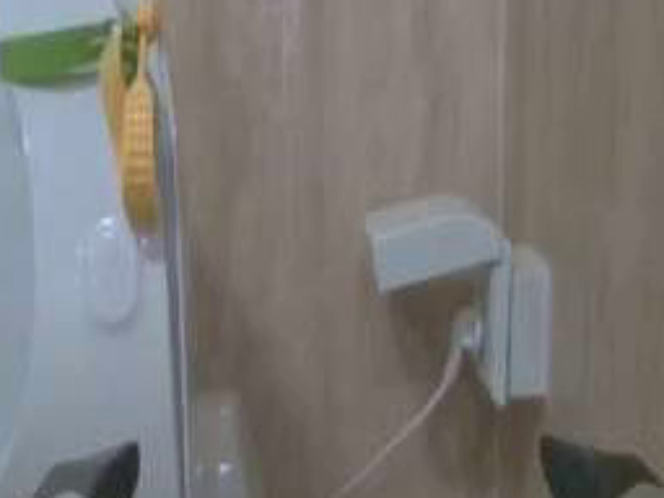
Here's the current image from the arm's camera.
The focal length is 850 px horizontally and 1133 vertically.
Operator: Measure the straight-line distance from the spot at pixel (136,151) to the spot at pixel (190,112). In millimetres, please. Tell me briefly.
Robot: My estimate is 372mm.
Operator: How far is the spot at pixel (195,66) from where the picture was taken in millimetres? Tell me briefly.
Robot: The depth is 830mm.
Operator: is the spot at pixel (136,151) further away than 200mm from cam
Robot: yes
